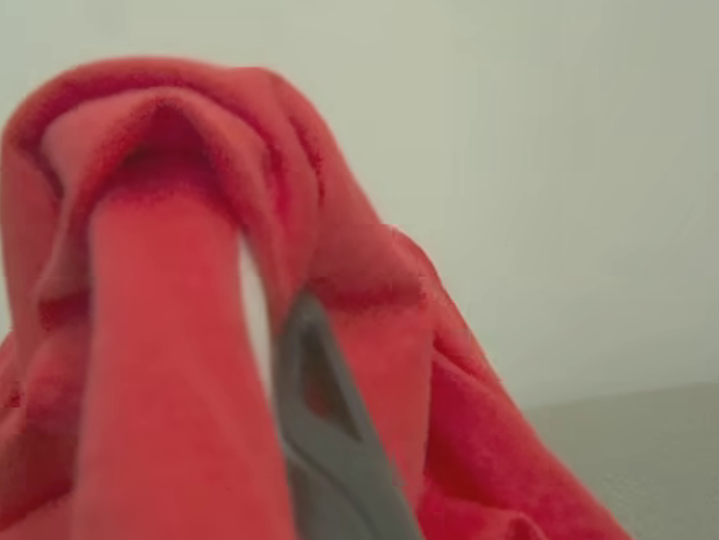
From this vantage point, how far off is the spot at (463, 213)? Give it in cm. 67.0 cm, roughly.
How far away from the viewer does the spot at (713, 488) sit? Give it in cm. That's 45.3 cm.
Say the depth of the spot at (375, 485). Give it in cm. The spot at (375, 485) sits about 7.5 cm away.
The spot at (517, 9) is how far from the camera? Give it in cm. I'd estimate 63.5 cm.
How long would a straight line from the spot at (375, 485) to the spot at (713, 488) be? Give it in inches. Around 17.2 in.
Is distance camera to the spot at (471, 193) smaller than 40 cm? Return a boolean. false
